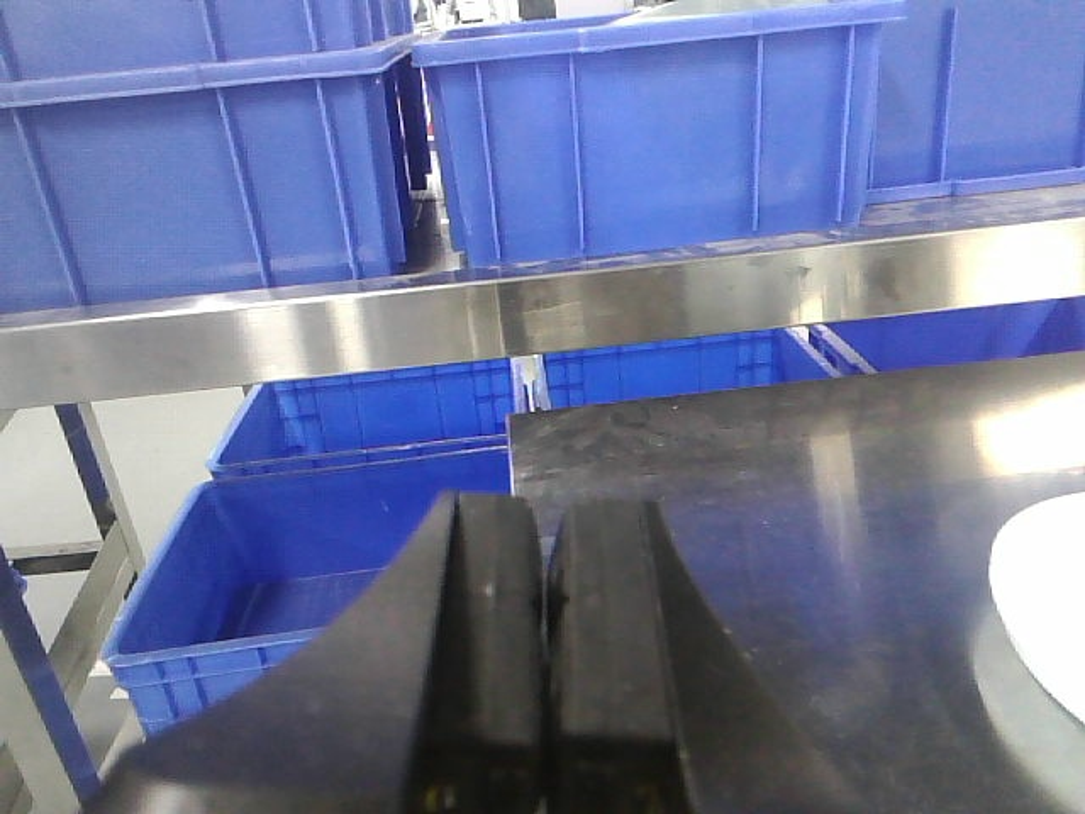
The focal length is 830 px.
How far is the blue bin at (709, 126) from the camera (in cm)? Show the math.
True span: about 32.6 cm
Edge pixels: (437, 149), (873, 113)
Span in the image = sqrt((873 - 437)^2 + (149 - 113)^2) = 437 px
Depth = focal length * true span / span in the image = 830 * 32.6 / 437 = 61.9 cm
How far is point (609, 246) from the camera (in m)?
0.65
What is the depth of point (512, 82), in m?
0.60
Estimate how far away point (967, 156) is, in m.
0.74
